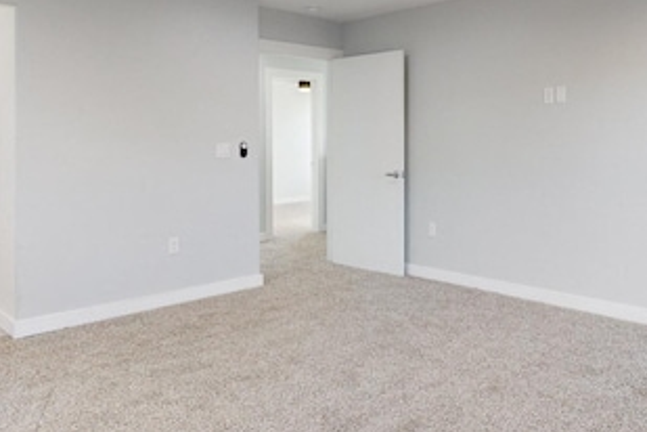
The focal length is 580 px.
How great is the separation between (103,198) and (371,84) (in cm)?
246

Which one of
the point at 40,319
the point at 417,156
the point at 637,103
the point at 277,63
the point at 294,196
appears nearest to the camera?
the point at 637,103

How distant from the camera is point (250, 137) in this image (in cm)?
517

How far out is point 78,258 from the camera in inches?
174

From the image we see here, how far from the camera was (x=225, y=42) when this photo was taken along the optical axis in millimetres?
4887

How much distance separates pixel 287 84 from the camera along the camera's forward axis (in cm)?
1052

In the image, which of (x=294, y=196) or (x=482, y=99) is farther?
(x=294, y=196)

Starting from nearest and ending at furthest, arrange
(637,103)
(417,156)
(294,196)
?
(637,103) → (417,156) → (294,196)

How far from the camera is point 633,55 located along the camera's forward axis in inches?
141

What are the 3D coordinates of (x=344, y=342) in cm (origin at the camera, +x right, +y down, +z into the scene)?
(16, 75, 375)

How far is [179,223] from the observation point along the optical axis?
4.88 meters

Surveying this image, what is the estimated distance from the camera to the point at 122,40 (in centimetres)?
443

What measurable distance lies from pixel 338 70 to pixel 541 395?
3864 mm

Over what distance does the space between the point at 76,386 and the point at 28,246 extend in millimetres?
1265

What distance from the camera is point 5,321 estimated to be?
441 centimetres

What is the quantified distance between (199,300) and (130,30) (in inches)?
83.1

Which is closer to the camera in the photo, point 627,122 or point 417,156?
point 627,122

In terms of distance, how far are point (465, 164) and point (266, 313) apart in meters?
1.98

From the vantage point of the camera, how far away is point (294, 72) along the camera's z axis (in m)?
7.86

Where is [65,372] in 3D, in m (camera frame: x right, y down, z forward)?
(-1.33, 0.80, 3.59)

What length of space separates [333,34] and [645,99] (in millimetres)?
3274

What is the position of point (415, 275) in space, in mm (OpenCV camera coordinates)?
(873, 521, 5365)

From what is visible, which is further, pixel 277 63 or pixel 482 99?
pixel 277 63
